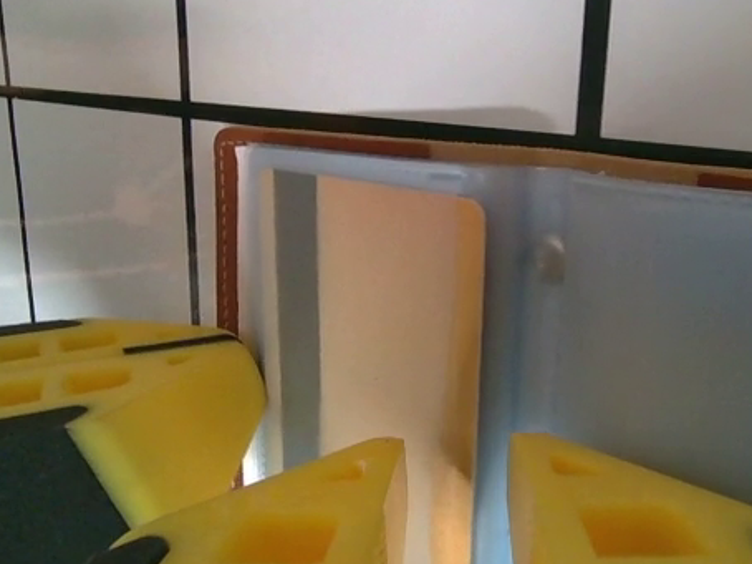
Question: Tell me the sideways offset of the tan credit card seen at x=403, y=320 relative to the end effector. Answer in a sentence.
Answer: Laterally, the tan credit card seen at x=403, y=320 lies away from the gripper tips by 0.8 centimeters to the left.

Question: Need the vertical delta between the gripper's pointing axis and the tan credit card seen at x=403, y=320 in tool coordinates. Answer in a sentence.
Answer: In the gripper's own frame, the tan credit card seen at x=403, y=320's up/down displacement from the approach line is 1.4 centimeters up.

Question: If the hand keeps moving straight where it points, how far until the fingertips are level with the tan credit card seen at x=403, y=320? Answer in a sentence.
Answer: Moving straight along its axis, the tool tip reaches the level of the tan credit card seen at x=403, y=320 after 1.6 centimeters.

